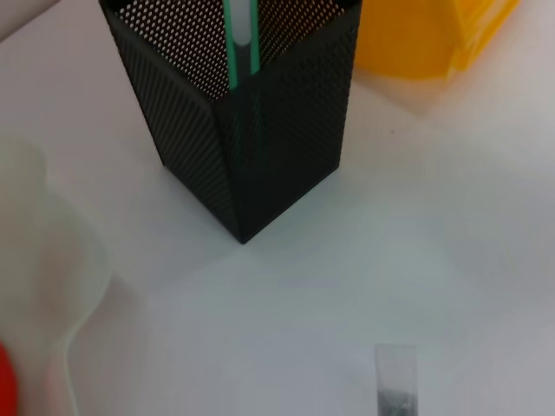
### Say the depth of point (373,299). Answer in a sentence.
In this image, the depth of point (373,299) is roughly 0.250 m.

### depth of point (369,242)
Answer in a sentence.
From where the picture was taken, point (369,242) is about 0.265 m away.

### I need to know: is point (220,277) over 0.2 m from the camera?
yes

